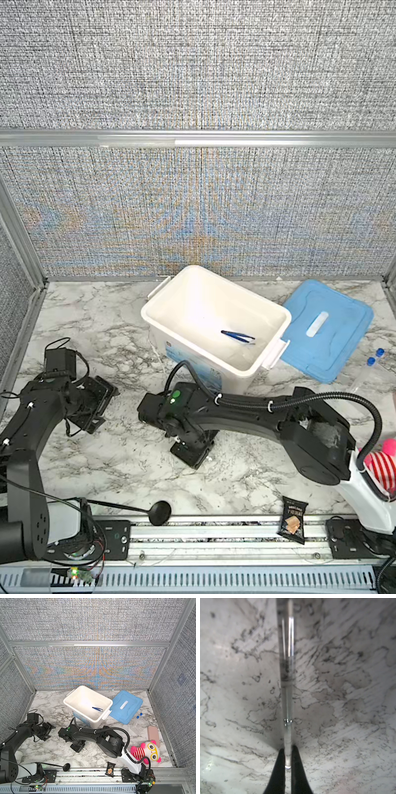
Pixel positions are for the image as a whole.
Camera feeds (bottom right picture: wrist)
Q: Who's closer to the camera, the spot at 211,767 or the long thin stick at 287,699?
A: Should be the long thin stick at 287,699.
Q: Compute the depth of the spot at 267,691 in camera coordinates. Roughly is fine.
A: I'd estimate 6 cm.
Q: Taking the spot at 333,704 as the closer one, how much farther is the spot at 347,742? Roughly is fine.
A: It's 3 cm deeper.
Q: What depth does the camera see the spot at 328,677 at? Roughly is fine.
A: I'd estimate 6 cm.
